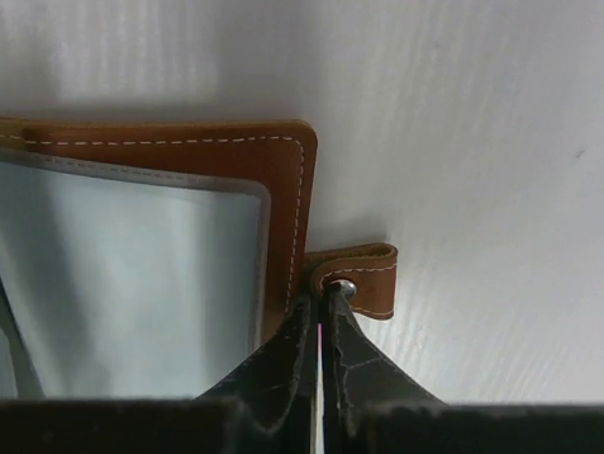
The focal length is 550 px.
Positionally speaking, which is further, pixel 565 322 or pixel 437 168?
pixel 565 322

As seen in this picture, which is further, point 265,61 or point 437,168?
point 437,168

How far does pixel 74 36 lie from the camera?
0.338ft

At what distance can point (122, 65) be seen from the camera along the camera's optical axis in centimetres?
10.8

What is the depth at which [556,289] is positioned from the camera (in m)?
0.17

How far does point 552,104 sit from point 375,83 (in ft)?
0.16

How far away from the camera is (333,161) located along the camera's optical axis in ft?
0.43

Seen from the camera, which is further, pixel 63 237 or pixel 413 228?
pixel 413 228

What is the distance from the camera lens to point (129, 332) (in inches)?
5.63

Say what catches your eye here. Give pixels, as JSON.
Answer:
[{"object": "pale clear pockets", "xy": [132, 275]}]

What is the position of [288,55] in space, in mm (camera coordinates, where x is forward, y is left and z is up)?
(113, 3, 35)

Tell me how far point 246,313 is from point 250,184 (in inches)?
1.57

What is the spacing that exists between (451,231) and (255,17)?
0.08m

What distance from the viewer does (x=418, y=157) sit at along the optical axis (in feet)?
0.44

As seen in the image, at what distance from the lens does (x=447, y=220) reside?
5.83 inches

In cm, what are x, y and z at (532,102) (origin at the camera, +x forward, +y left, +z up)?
(13.2, -5.7, 3.1)

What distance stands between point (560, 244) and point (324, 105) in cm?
9.0

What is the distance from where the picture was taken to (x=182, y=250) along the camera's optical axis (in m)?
0.13
